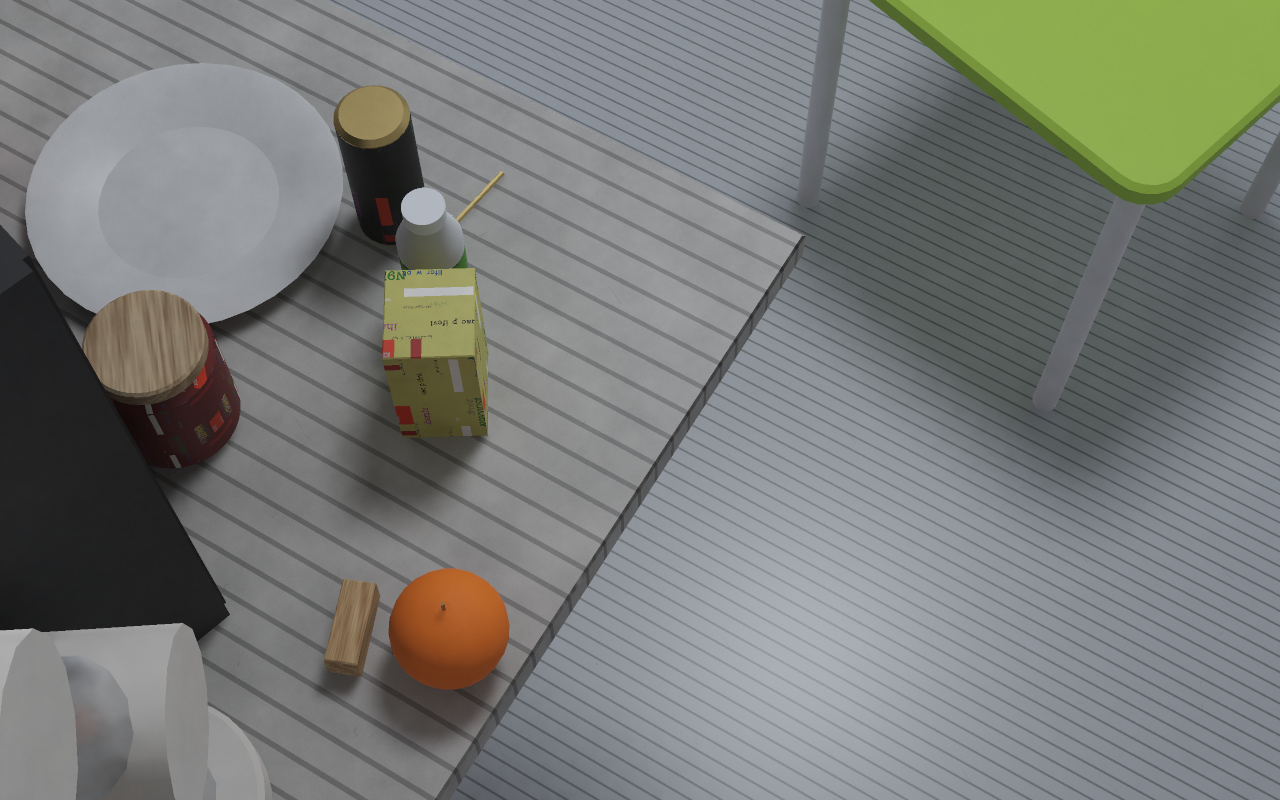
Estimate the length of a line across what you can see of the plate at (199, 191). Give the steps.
True size ≈ 23.5 cm
Edges: (30, 178), (339, 203)
Size in the image = √((339 − 30)² + (203 − 178)²) = 310 px
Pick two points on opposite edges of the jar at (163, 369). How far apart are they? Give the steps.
True size ≈ 12.8 cm
Edges: (122, 296), (212, 454)
Size in the image = √((212 − 122)² + (454 − 296)²) = 182 px
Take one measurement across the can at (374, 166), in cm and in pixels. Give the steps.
True size ≈ 5.1 cm
Edges: (347, 173), (418, 156)
Size in the image = √((418 − 347)² + (173 − 156)²) = 73 px
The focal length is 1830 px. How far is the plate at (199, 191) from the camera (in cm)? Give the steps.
Depth = focal length × true size ÷ size in the image = 1830 × 23.5 ÷ 310 = 138.7 cm
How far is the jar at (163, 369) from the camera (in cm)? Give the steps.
Depth = focal length × true size ÷ size in the image = 1830 × 12.8 ÷ 182 = 128.7 cm
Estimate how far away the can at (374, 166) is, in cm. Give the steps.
Depth = focal length × true size ÷ size in the image = 1830 × 5.1 ÷ 73 = 127.8 cm
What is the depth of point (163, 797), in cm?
96.0
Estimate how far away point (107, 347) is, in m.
1.204
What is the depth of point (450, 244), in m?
1.255
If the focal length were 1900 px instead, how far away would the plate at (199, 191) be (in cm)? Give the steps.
Depth = focal length × true size ÷ size in the image = 1900 × 23.5 ÷ 310 = 144.0 cm
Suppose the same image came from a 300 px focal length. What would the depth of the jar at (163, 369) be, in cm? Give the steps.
Depth = focal length × true size ÷ size in the image = 300 × 12.8 ÷ 182 = 21.1 cm
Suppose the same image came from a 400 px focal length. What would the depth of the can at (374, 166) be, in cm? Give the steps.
Depth = focal length × true size ÷ size in the image = 400 × 5.1 ÷ 73 = 27.9 cm
